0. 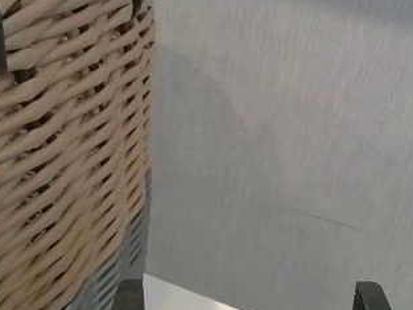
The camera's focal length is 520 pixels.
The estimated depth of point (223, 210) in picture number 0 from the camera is 61 cm.
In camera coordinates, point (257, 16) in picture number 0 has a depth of 49 cm.
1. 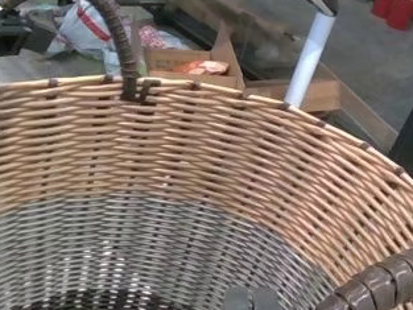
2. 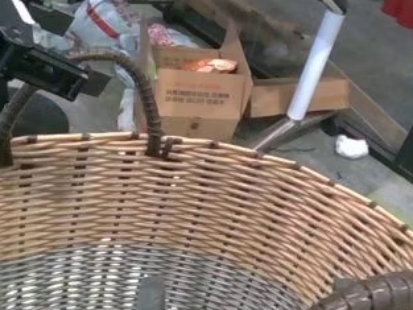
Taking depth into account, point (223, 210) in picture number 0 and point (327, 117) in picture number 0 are 17 cm apart.
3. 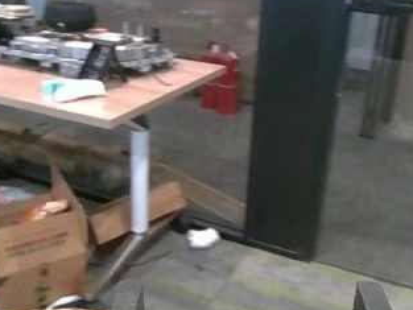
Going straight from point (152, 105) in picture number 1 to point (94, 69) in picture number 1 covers 171 cm.
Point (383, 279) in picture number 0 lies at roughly 59 cm from the camera.
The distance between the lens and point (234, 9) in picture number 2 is 237 cm.
